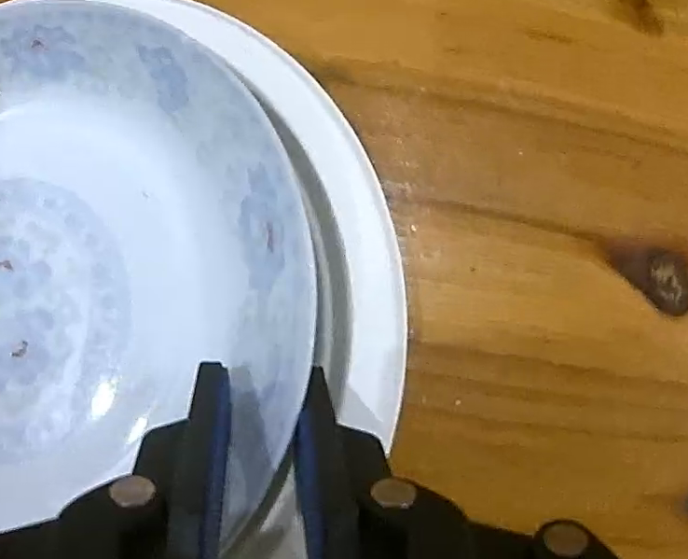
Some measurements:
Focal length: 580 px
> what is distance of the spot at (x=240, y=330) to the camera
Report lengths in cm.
13.2 centimeters
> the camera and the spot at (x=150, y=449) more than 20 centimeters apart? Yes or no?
No
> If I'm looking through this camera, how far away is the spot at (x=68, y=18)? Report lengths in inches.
5.4 inches
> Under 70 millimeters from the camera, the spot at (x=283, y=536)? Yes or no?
No
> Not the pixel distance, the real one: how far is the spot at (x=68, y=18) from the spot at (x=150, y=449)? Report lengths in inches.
4.9 inches
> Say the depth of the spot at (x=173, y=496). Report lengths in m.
0.078 meters
